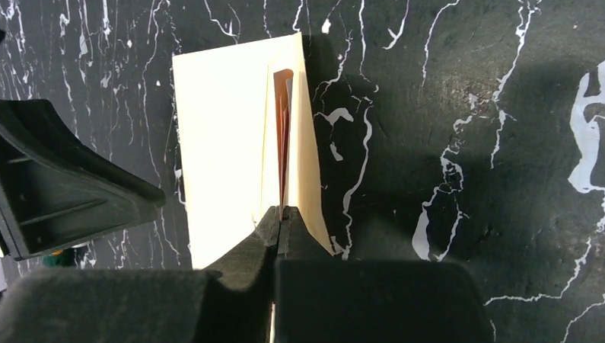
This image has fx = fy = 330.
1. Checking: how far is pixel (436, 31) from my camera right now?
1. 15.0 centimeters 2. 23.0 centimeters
1
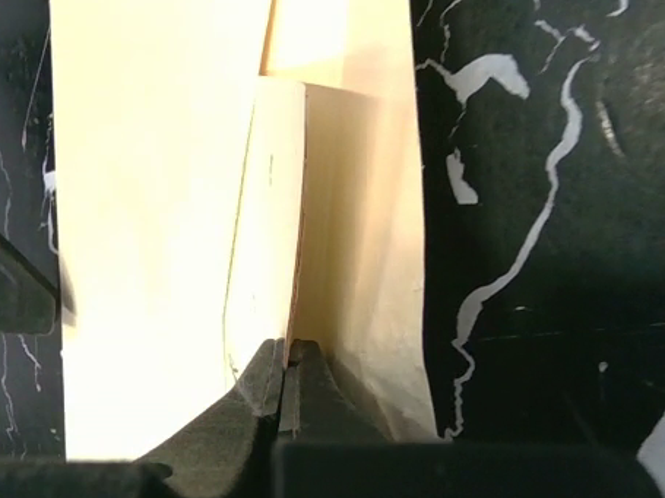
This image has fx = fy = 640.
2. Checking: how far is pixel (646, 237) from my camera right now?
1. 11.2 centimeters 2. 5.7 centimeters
1
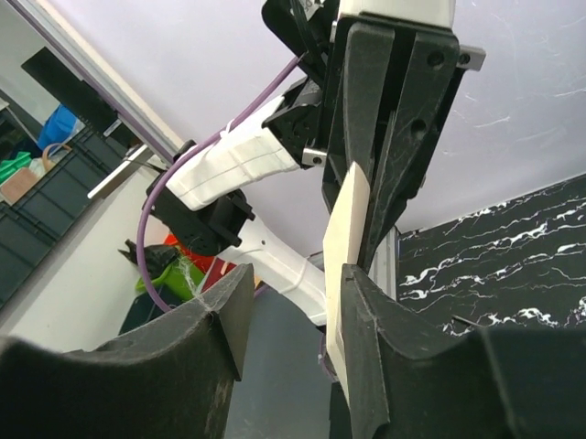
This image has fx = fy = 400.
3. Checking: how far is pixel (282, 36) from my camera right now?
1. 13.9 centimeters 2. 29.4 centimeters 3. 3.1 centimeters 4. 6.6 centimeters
2
